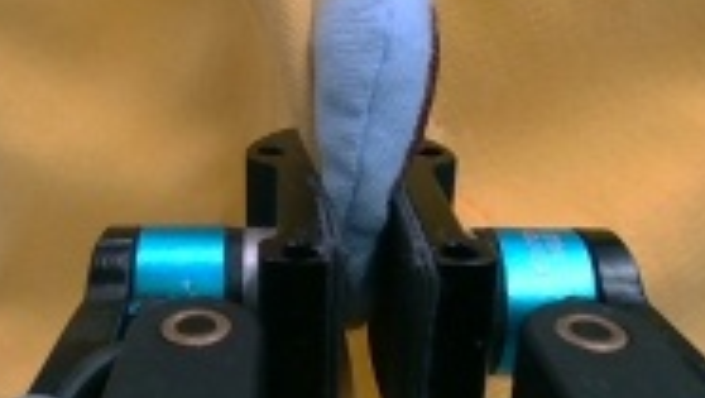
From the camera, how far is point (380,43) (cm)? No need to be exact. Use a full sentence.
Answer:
The camera sees point (380,43) at a depth of 10 cm.
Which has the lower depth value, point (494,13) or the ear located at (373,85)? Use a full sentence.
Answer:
Looking at point (494,13) and the ear located at (373,85), what sits nearer the lens is the ear located at (373,85).
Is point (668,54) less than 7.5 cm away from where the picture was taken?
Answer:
no
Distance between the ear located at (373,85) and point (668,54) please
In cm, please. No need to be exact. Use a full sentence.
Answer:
distance from the ear located at (373,85) to point (668,54) is roughly 9 cm
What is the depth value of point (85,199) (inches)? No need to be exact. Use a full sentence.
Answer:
The distance between the lens and point (85,199) is 6 in.
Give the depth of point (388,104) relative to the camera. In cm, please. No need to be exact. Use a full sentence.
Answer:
The estimated depth of point (388,104) from the camera is 10 cm.
